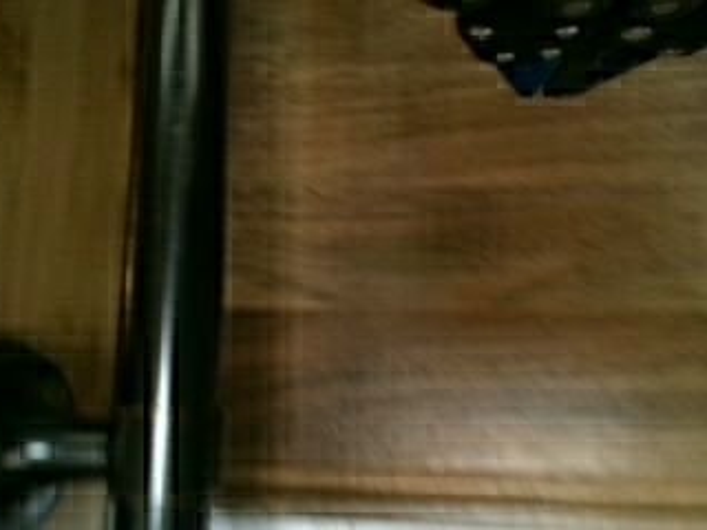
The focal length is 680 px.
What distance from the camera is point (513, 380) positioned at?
0.695 ft

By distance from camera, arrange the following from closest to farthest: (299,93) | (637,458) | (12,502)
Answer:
(12,502)
(637,458)
(299,93)

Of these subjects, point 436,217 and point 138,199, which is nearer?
point 138,199

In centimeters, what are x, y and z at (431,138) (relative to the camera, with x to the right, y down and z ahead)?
(2.7, -4.4, 23.2)

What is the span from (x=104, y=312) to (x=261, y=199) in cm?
6.3

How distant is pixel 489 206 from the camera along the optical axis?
0.22 m

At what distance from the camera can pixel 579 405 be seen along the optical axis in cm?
20.6

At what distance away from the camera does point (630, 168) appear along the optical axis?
21.5 centimetres

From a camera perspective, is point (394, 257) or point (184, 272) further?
point (394, 257)

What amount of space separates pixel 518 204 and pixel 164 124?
113mm

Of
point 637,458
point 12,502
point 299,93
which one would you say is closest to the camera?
point 12,502

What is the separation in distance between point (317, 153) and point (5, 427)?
128mm

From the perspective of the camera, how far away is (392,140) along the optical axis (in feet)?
0.77

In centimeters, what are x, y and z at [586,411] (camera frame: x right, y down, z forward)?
(7.1, 4.5, 20.5)

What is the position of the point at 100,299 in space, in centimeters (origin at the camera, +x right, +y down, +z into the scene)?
(-8.1, 1.1, 22.7)

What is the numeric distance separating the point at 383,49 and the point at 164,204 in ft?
0.36

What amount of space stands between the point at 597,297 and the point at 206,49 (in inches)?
5.34

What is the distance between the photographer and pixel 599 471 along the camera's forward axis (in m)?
0.20

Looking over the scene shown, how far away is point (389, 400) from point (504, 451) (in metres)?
0.04

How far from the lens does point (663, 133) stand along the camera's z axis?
0.706 ft

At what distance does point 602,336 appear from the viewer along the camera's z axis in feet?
0.68

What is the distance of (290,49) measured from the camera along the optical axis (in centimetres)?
24.9

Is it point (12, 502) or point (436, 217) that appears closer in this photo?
point (12, 502)
